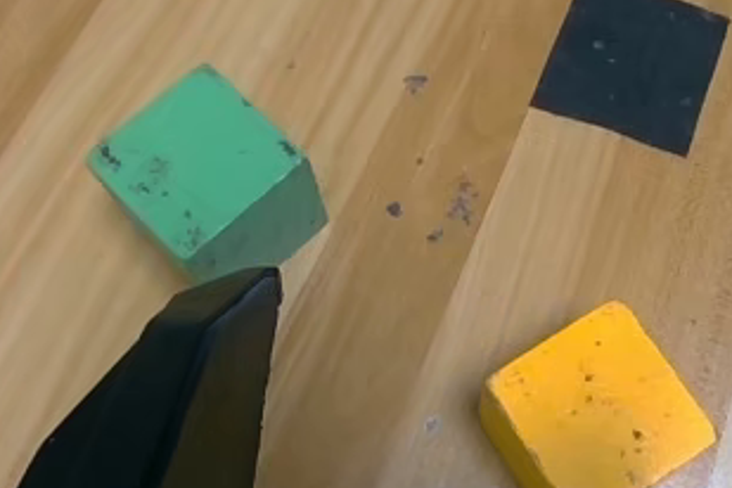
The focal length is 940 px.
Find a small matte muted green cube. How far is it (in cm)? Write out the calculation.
Pixel: (204, 174)
Endpoints: (147, 107), (285, 260)
Size in pixels = sqrt((285 - 147)^2 + (260 - 107)^2) = 206 px
True size: about 5.3 cm
Distance from the camera = focal length * true size / size in pixels = 940 * 5.3 / 206 = 24.2 cm
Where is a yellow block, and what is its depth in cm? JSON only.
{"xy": [588, 418], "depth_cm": 20.9}
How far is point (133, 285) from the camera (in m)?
0.258
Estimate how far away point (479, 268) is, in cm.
26.3
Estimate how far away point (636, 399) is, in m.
0.211
